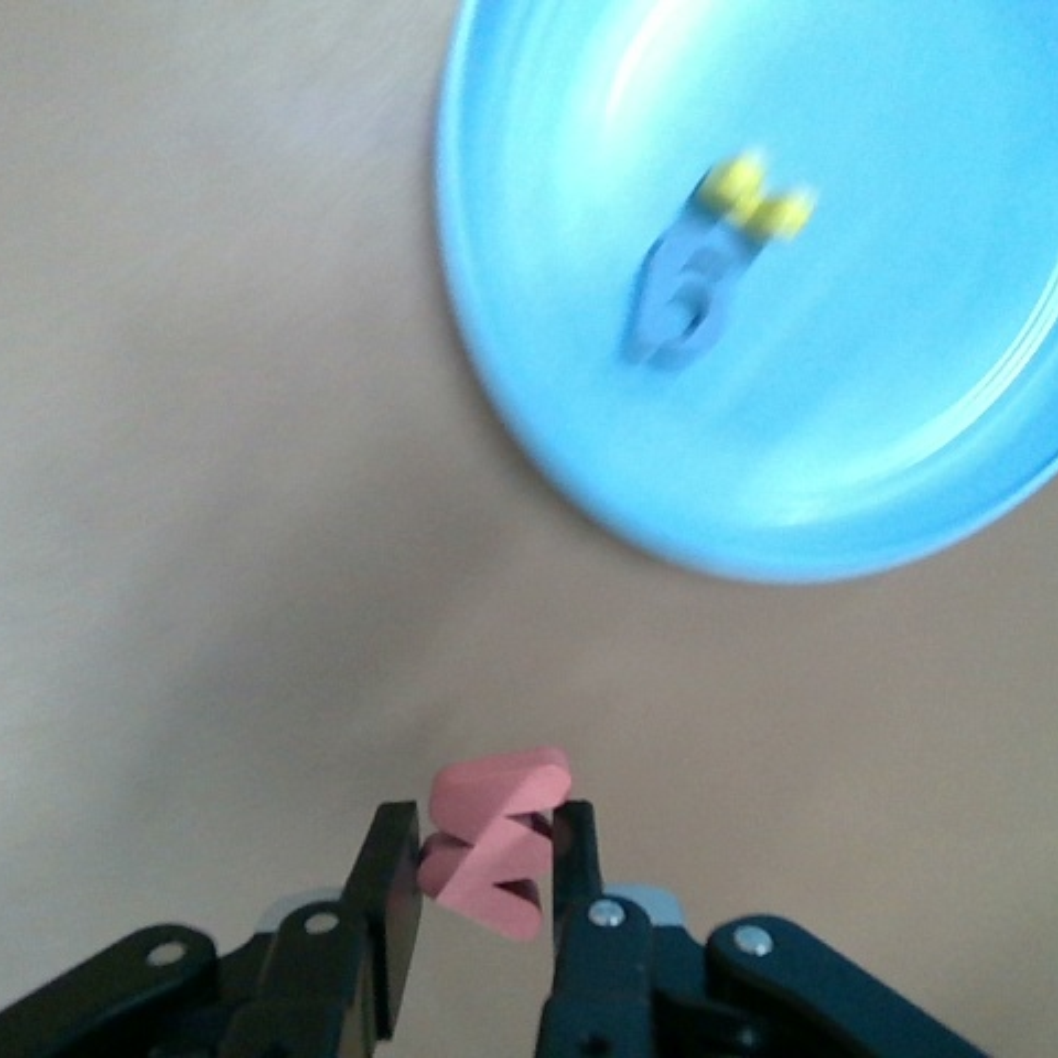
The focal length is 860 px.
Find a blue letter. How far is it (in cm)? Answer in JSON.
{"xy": [686, 289], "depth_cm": 21.6}
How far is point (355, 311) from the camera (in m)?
0.21
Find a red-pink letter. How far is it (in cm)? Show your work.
Position in the image: (492, 847)
Endpoints: (473, 919), (508, 753)
Span in pixels = √((508 - 473)² + (919 - 753)²) = 170 px
True span ≈ 3.0 cm
Distance from the camera = focal length · true span / span in pixels = 860 · 3.0 / 170 = 15.2 cm
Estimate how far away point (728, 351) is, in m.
0.23
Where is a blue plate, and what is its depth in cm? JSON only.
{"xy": [977, 444], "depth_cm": 23.9}
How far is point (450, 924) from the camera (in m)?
0.28
